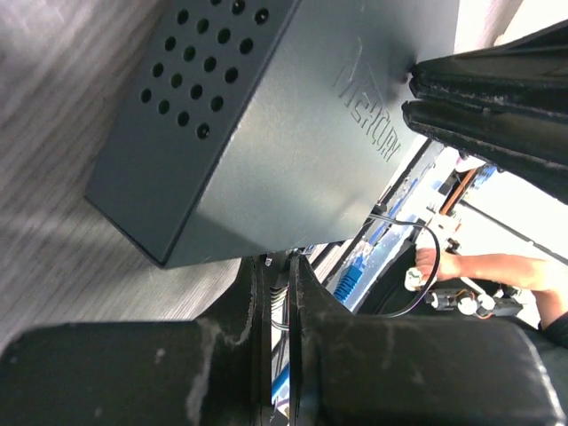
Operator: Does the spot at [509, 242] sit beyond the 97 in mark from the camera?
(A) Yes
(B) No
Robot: (A)
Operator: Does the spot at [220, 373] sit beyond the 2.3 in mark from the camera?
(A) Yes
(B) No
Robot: (B)
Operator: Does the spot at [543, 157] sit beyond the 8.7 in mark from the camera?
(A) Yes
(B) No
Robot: (B)
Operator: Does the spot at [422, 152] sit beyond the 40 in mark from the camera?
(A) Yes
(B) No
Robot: (B)
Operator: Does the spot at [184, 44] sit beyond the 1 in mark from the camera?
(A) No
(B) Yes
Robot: (B)
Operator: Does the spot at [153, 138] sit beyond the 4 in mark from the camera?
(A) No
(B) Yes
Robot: (A)
